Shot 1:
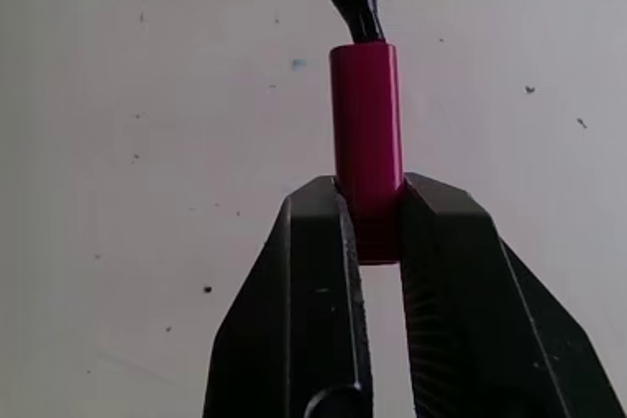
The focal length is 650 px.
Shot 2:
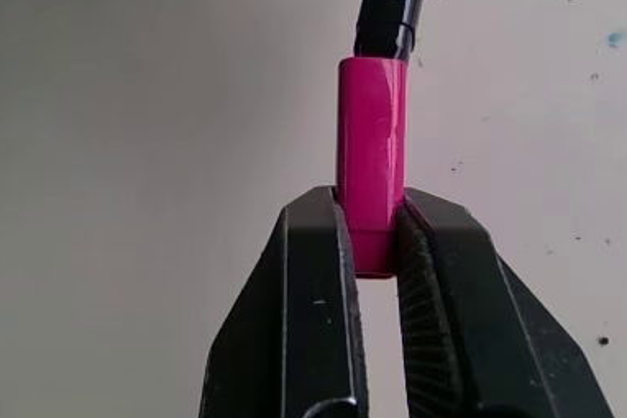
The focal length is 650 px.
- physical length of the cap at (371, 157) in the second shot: 3.4 cm
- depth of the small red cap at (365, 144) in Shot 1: 9.8 cm
